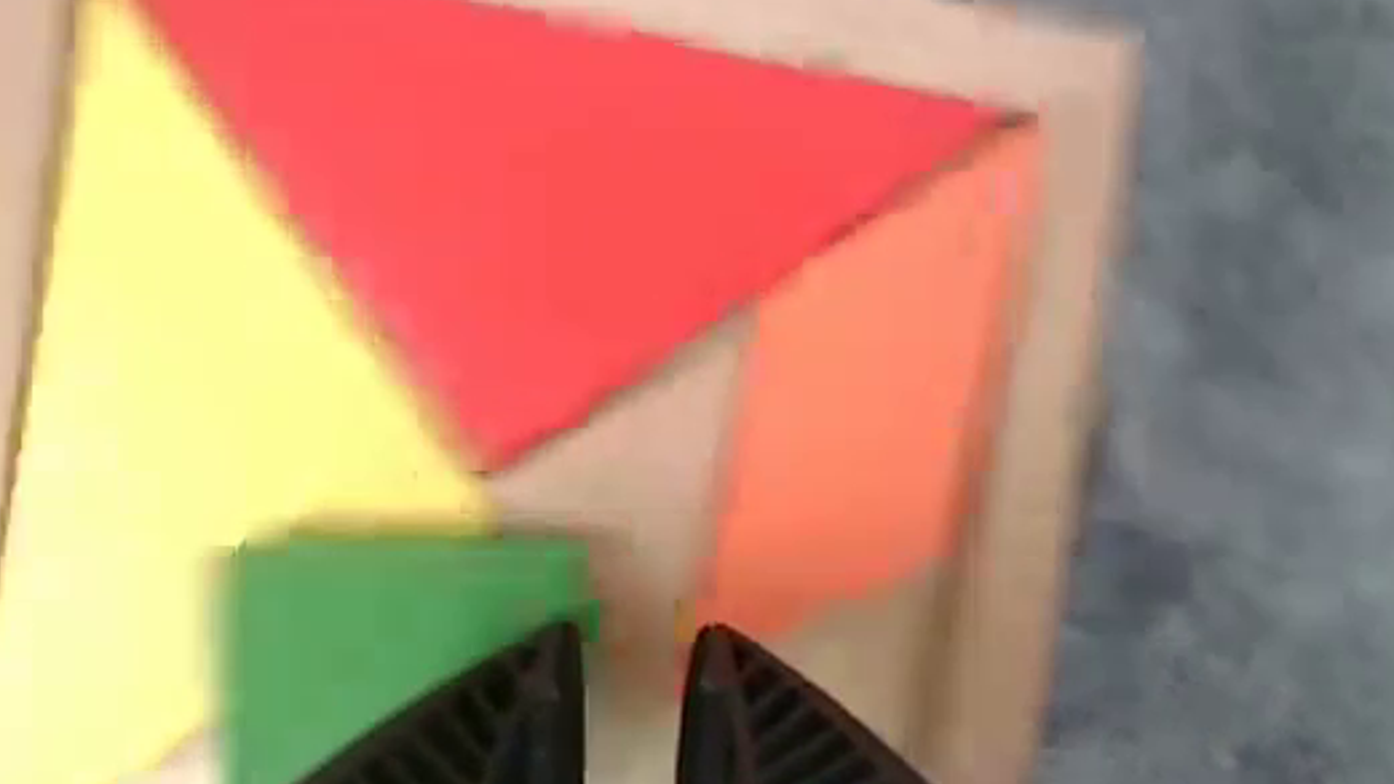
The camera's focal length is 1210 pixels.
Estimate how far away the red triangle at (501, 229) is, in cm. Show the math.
True size ~ 4.6 cm
Edges: (458, 438), (546, 17)
Size in the image = sqrt((546 - 458)**2 + (438 - 17)**2) = 430 px
Depth = focal length * true size / size in the image = 1210 * 4.6 / 430 = 12.9 cm
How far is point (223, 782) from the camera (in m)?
0.130
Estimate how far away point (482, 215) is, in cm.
13.2
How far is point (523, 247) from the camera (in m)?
0.132
